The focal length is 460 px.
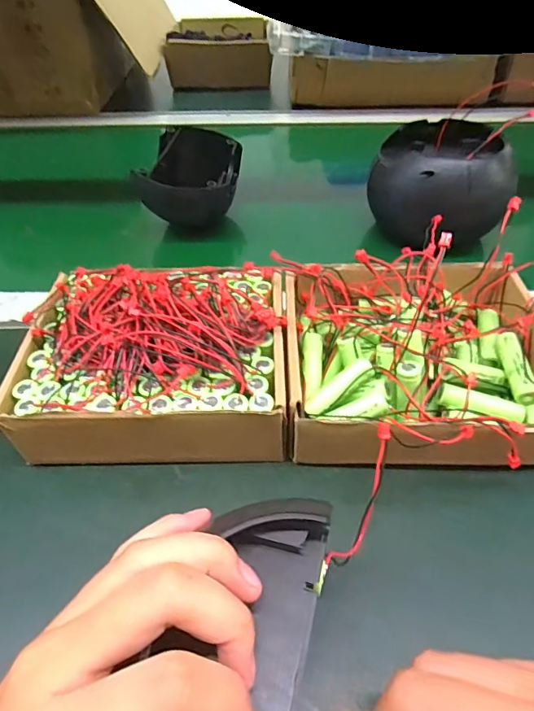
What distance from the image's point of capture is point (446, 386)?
0.277m

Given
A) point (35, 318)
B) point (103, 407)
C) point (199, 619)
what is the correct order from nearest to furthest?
point (199, 619)
point (103, 407)
point (35, 318)

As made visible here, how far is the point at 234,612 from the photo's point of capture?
0.143 metres

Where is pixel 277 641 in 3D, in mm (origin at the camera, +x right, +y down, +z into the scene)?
(4, 99, 159)

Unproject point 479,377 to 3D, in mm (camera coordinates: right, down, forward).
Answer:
(135, 14, 289)

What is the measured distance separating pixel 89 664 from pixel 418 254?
307 millimetres

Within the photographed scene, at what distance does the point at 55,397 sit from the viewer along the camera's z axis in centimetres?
26.1

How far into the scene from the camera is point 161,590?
13.4 centimetres

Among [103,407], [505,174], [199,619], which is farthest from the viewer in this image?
[505,174]

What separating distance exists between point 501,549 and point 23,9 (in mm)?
828

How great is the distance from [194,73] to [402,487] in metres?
0.789

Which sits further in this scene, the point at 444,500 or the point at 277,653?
the point at 444,500

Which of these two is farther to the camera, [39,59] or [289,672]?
[39,59]

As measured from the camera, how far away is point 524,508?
0.869 feet

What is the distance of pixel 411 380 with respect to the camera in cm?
26.8

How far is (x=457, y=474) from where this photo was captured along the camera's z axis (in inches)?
11.15

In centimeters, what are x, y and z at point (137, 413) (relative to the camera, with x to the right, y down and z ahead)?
(-7.2, 3.2, 25.3)

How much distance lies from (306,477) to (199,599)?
15.1cm

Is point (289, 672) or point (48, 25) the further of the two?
point (48, 25)

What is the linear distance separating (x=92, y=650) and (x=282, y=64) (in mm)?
868

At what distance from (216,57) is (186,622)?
876mm

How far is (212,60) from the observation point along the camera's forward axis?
30.79 inches

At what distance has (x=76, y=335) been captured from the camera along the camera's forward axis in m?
0.280
